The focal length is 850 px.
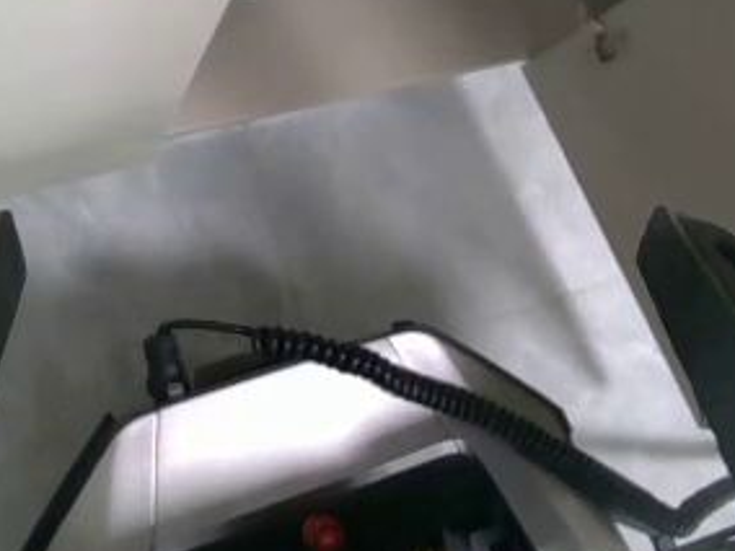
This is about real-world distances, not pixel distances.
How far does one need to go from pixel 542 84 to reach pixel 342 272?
0.265 meters

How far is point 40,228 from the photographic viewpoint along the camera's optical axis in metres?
0.743

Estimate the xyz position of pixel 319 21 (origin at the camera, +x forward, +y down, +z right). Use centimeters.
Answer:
(71.7, -21.5, -4.2)

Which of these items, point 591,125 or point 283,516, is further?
point 591,125

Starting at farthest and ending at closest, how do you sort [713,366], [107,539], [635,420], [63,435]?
[635,420]
[63,435]
[107,539]
[713,366]

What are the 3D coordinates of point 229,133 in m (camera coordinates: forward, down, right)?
(0.808, -0.137, -0.134)

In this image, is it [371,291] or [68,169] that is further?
[371,291]

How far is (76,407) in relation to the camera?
0.759m

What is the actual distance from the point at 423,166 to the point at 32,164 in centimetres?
42.1

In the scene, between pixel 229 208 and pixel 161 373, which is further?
pixel 229 208

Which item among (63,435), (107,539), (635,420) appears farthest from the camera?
(635,420)

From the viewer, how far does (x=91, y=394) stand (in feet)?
2.508

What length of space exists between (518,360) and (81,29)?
0.674m

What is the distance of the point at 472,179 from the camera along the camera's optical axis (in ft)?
3.002

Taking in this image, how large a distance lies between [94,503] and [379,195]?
0.445m

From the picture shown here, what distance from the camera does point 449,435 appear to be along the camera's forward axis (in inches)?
25.36

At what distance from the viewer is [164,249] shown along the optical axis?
0.788 m

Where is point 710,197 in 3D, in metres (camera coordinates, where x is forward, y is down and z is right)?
(0.714, -0.063, 0.274)

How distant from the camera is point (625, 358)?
100.9cm

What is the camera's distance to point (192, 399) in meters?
0.569

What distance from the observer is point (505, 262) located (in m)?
0.938

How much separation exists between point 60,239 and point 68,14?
0.427m

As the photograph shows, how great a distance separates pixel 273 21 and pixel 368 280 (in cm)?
28.8
